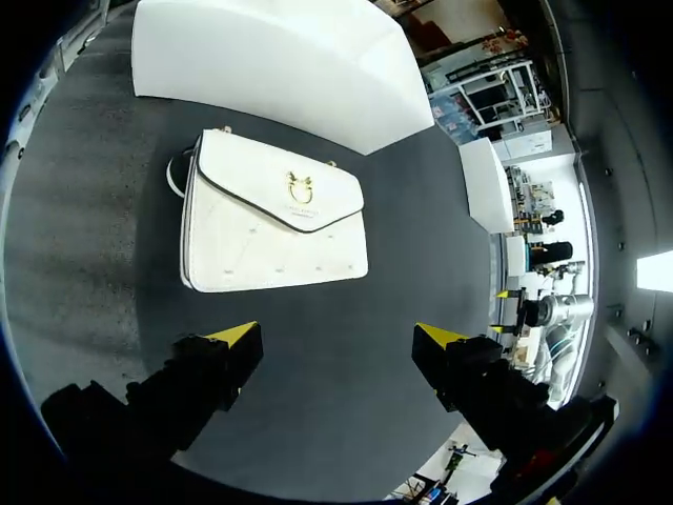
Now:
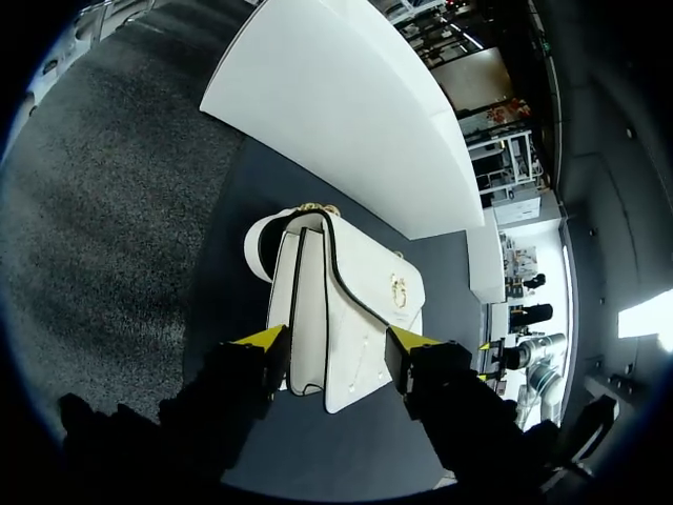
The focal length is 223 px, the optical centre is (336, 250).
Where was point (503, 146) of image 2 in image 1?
[504, 77]
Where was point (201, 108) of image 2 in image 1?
[136, 94]
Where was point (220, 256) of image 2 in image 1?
[155, 192]
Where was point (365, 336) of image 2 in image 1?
[252, 229]
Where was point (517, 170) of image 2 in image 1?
[524, 102]
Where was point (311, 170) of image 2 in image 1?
[233, 108]
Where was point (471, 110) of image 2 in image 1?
[466, 43]
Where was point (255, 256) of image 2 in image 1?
[171, 182]
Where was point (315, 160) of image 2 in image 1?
[230, 98]
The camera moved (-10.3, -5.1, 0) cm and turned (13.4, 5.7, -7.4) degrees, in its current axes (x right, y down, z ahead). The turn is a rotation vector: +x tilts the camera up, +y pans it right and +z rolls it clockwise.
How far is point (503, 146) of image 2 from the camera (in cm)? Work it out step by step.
In image 1: (504, 77)
Lens distortion: too large to triangulate
Depth ≈ 237.4 cm
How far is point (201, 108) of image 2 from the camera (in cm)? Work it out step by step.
In image 1: (136, 94)
Lens distortion: too large to triangulate
Depth ≈ 15.1 cm
